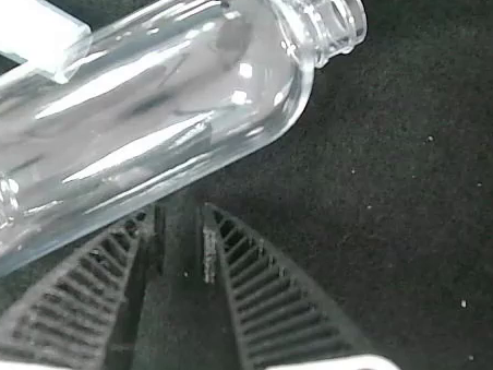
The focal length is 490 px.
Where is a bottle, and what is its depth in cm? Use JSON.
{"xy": [28, 162], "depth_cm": 12.2}
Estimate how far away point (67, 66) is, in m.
0.13
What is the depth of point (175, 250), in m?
0.14
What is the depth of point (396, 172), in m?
0.14
